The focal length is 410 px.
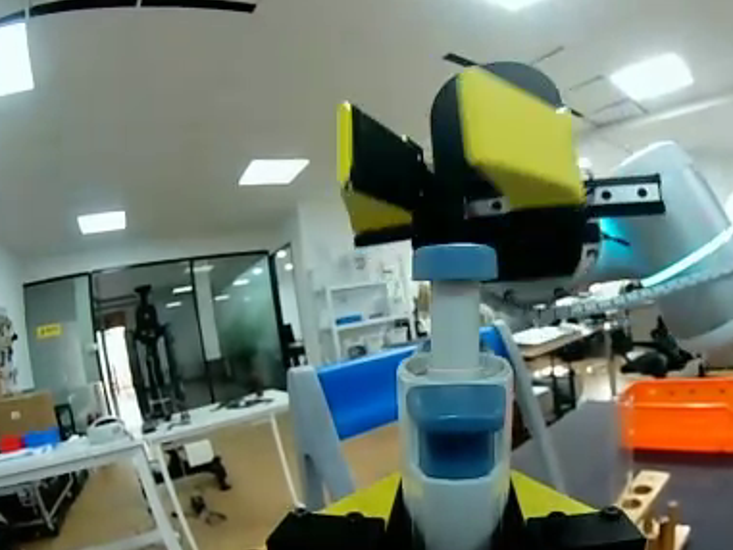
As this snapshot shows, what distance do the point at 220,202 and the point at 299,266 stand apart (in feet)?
4.44

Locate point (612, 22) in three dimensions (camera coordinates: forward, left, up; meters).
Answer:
(1.836, -1.380, 1.647)

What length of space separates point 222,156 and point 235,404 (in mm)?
2337

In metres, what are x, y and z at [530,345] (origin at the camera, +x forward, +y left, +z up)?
(2.124, -0.906, -0.387)

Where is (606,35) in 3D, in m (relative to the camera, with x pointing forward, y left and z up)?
(1.986, -1.424, 1.634)

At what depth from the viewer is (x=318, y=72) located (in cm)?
242.1

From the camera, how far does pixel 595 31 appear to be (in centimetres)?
196.6

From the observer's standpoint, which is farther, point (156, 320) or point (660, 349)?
point (156, 320)

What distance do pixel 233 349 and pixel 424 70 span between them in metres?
4.65

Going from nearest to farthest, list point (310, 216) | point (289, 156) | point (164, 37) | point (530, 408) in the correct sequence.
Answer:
point (530, 408)
point (164, 37)
point (289, 156)
point (310, 216)

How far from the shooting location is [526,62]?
2.42m

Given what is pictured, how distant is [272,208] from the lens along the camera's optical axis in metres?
5.21

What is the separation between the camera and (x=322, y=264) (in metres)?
5.19

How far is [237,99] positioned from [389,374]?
2.71 meters

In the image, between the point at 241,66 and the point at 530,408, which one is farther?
the point at 241,66

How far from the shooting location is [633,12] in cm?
169.5

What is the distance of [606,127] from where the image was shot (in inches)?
134.08

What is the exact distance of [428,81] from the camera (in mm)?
2685

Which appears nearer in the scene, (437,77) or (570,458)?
(570,458)

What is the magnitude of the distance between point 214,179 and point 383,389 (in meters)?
4.00

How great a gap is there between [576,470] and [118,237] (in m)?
5.70

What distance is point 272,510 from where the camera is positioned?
217.9 centimetres

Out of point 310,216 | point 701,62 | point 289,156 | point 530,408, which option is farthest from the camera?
point 310,216
